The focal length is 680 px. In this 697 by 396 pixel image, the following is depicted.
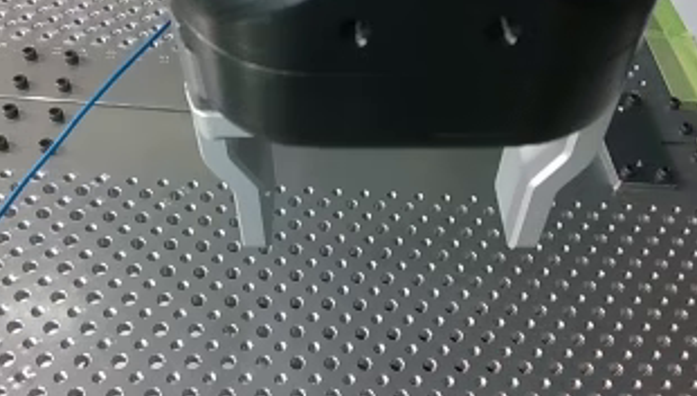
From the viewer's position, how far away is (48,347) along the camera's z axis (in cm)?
38.0

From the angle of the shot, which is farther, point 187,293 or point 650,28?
point 650,28

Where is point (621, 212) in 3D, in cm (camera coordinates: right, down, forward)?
(20.3, 1.1, 51.3)

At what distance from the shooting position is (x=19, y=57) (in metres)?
0.512

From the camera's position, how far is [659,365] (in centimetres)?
43.8

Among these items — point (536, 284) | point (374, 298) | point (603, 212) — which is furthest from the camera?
point (603, 212)

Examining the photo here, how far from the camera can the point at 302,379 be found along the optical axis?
1.286ft

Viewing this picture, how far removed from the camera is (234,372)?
1.273ft

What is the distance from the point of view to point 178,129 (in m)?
0.493

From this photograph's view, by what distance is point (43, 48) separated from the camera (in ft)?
1.711

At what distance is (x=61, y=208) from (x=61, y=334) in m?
0.089

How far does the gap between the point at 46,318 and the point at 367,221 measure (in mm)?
210

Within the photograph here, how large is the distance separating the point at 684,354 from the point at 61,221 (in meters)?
0.408

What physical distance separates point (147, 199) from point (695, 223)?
1.309 feet

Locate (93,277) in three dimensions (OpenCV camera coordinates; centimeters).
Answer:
(-15.4, 4.8, 41.0)

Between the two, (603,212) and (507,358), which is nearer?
(507,358)

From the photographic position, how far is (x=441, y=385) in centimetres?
40.5

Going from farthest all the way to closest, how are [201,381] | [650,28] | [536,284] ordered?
[650,28] > [536,284] > [201,381]

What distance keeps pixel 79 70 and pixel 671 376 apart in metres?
0.462

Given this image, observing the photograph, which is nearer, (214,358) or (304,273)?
(214,358)

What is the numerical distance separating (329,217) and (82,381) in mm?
185

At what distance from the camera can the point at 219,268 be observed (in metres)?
0.428

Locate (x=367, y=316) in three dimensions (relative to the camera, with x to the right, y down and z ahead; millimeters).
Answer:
(12, 74, 425)
